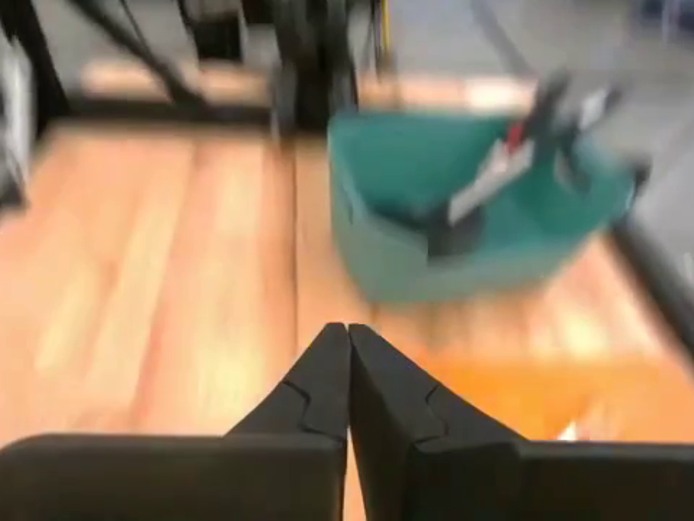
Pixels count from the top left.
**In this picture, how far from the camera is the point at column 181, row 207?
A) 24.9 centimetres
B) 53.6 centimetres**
B

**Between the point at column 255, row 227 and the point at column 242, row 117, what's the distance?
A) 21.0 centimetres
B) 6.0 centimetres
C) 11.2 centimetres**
A

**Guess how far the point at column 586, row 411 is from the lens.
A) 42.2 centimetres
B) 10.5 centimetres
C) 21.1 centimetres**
A

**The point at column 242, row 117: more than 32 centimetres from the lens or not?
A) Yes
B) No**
A

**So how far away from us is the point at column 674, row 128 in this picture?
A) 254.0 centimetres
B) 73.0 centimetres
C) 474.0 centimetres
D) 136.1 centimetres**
A

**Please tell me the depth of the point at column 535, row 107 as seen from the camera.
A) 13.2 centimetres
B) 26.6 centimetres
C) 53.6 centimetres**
C

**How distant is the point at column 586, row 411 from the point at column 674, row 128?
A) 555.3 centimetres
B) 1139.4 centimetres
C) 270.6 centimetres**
C

